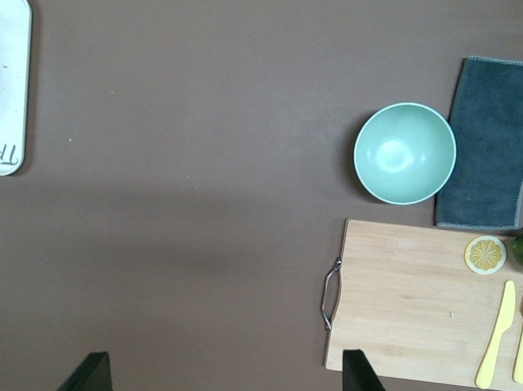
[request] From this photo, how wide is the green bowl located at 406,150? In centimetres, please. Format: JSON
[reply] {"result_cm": 13.0}
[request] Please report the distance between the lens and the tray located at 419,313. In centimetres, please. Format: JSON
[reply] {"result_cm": 58.8}
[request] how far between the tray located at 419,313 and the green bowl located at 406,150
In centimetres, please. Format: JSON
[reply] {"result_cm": 24.3}
